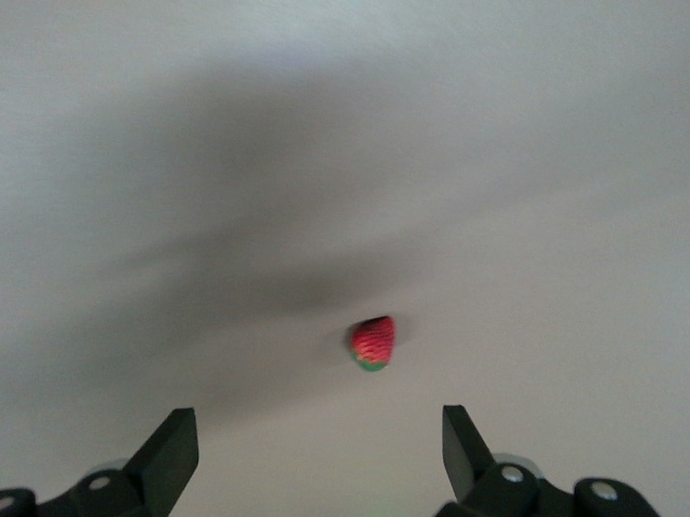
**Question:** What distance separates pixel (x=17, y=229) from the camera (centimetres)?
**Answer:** 25.0 cm

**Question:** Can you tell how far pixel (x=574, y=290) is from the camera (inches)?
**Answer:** 12.1 in

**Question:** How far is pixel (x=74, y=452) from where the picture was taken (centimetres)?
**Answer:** 33.6 cm

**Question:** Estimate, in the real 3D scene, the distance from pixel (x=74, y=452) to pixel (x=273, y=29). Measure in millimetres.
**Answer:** 353 mm

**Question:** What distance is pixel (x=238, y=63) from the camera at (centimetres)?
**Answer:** 22.0 cm

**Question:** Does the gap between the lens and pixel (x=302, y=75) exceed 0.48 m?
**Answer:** no

